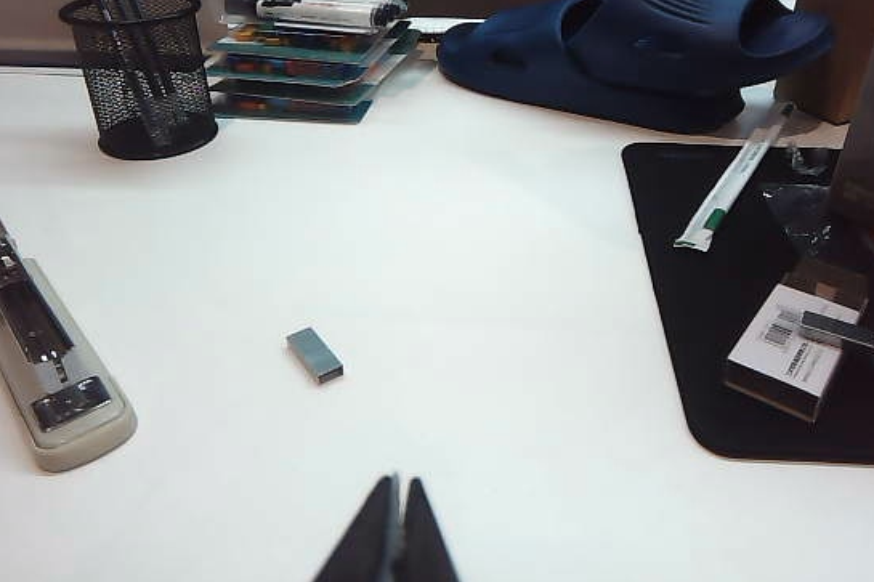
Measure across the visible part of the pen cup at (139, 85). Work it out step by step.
Actual size ≈ 9.5 cm
Edge pixels: (131, 19), (149, 158)
Size in the image = √((149 - 131)² + (158 - 19)²) = 140 px
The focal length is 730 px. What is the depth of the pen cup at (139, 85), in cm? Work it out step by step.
Distance = focal length × actual size / size in the image = 730 × 9.5 / 140 = 49.5 cm
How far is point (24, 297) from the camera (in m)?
0.327
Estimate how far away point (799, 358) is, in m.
0.308
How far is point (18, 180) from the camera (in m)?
0.489
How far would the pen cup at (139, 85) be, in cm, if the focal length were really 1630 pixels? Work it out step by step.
Distance = focal length × actual size / size in the image = 1630 × 9.5 / 140 = 110.6 cm
